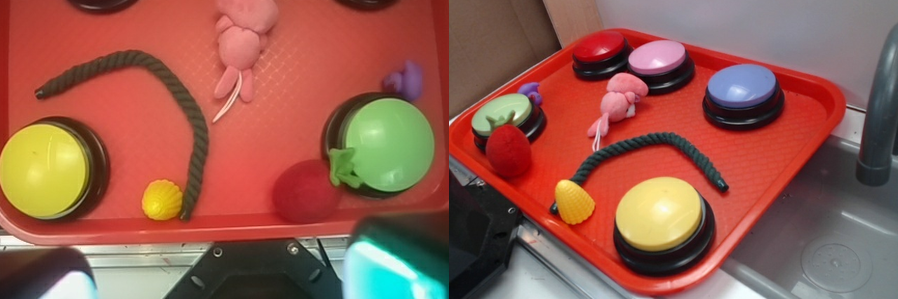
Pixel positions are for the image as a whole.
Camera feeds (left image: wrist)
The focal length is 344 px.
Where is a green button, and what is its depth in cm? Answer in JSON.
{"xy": [387, 143], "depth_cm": 24.9}
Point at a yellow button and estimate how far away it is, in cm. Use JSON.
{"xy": [46, 168], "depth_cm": 24.4}
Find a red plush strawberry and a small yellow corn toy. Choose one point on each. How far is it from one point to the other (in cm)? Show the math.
Red plush strawberry: at (308, 190), depth: about 24.0 cm
Small yellow corn toy: at (162, 198), depth: about 25.5 cm
Difference across the image: about 10.6 cm
Depth difference = 25.5 - 24.0 = 1.5 cm
Distance = sqrt(difference across the image^2 + depth difference^2) = sqrt(10.6^2 + 1.5^2) = 10.7 cm
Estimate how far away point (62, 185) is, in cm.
24.6
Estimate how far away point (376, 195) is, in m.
0.27
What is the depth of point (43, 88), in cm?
27.3
